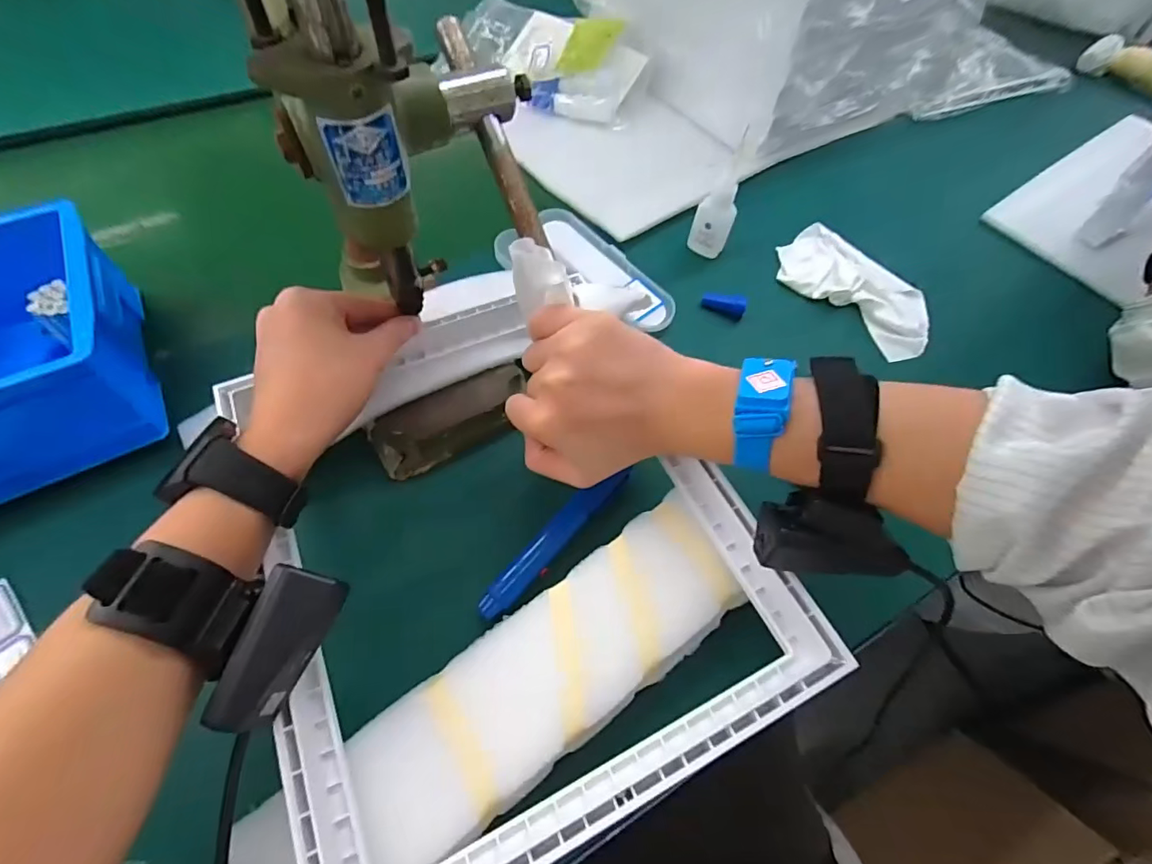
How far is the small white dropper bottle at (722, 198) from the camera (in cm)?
48.0
